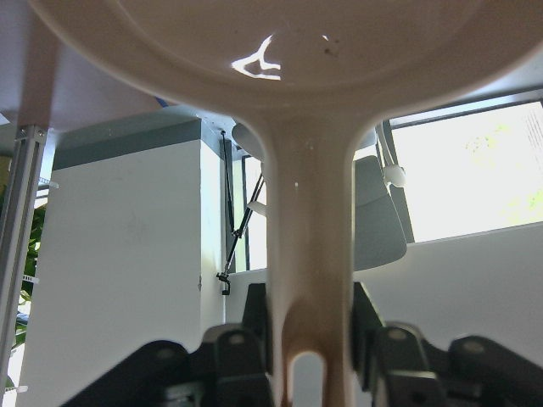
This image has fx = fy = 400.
Prompt: What's the depth to the spot at (216, 196)?
Response: about 6.7 feet

Prompt: Depth reading at the spot at (36, 31)?
Response: about 1.5 feet

Prompt: Depth check: is the spot at (171, 72) in front of the spot at (79, 125) from the camera's point of view? True or false?
Response: true

Prompt: Is the spot at (170, 299) at a shallower depth than the spot at (523, 312)? True or false?
Response: false

Prompt: How far from the camera would you say the spot at (109, 159) is?
Response: about 6.8 feet

